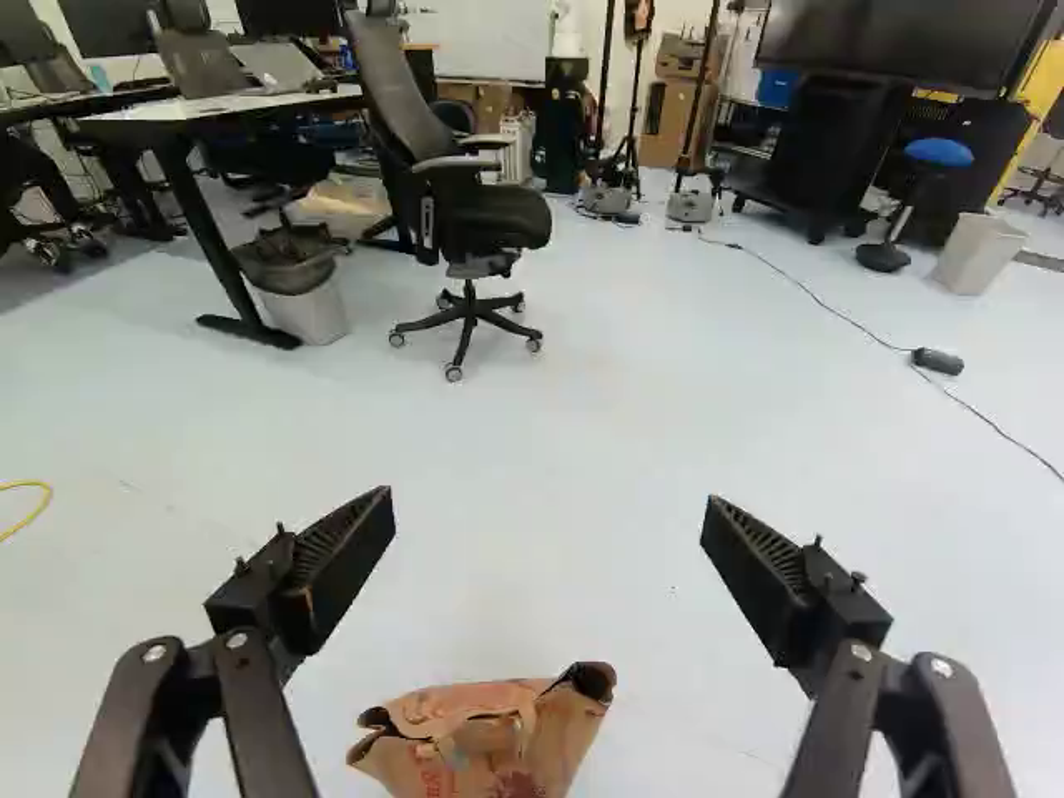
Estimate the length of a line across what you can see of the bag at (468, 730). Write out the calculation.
True span ~ 31.5 cm
Endpoints: (374, 730), (597, 730)
Span in pixels = 597 - 374 = 223 px
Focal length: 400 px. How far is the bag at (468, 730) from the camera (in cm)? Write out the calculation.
Distance from the camera = focal length * true span / span in pixels = 400 * 31.5 / 223 = 56.5 cm
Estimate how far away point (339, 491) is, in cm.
123.8
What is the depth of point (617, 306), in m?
2.157
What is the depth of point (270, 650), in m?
0.100
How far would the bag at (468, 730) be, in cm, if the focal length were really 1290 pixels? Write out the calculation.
Distance from the camera = focal length * true span / span in pixels = 1290 * 31.5 / 223 = 182.2 cm
